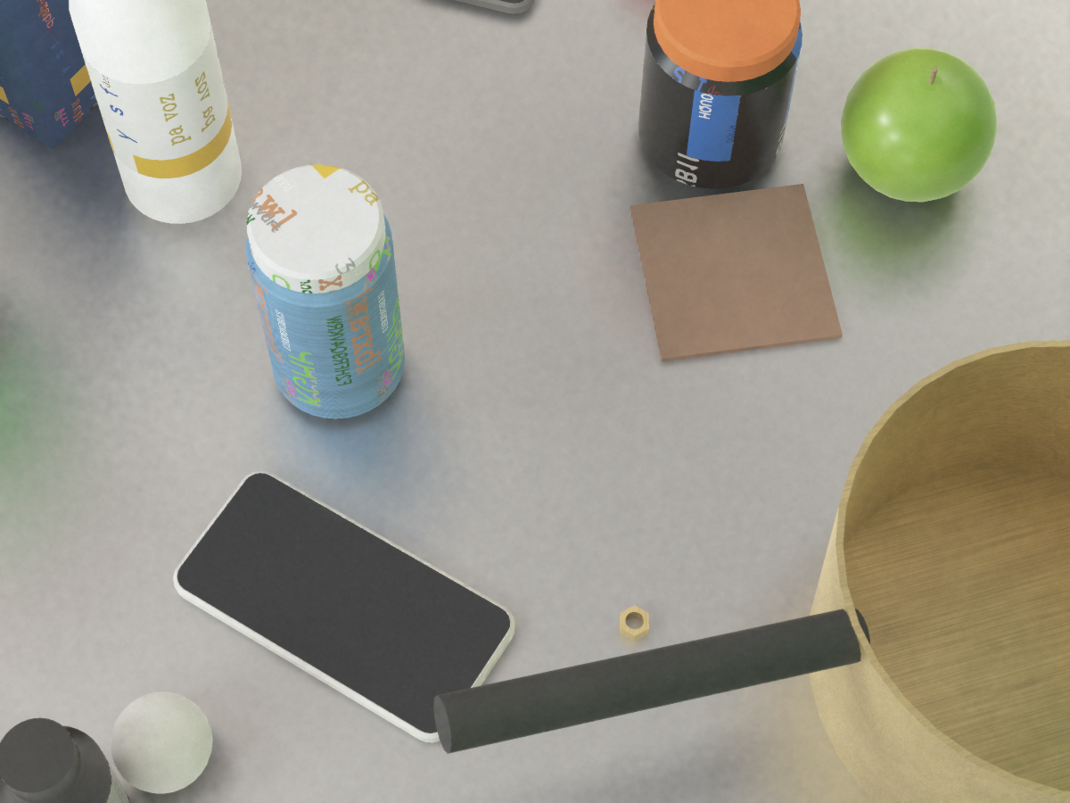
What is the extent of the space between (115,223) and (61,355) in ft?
0.256

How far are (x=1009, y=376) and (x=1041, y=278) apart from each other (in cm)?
14.8

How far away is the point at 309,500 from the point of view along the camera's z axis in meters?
0.923

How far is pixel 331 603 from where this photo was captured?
899mm

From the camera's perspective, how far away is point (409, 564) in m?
0.909

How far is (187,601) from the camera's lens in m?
0.908

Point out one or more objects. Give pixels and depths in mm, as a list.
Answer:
- jar (718, 87): 939 mm
- phone (342, 602): 900 mm

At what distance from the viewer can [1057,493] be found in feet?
3.056

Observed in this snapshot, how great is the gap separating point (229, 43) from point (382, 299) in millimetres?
248

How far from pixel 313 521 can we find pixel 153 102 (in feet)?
0.672

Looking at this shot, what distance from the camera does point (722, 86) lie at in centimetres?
93.8

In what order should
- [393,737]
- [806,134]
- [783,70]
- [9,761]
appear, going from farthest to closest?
[806,134]
[783,70]
[393,737]
[9,761]

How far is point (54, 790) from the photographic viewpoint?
77.2 cm

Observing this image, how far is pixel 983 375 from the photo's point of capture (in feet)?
2.800

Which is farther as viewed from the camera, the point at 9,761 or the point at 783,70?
the point at 783,70

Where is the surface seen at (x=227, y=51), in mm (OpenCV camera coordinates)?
(-162, -184, 1054)

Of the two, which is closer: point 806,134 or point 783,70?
point 783,70

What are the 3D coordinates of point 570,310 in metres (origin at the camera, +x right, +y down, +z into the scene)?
(0.017, -0.045, 0.981)
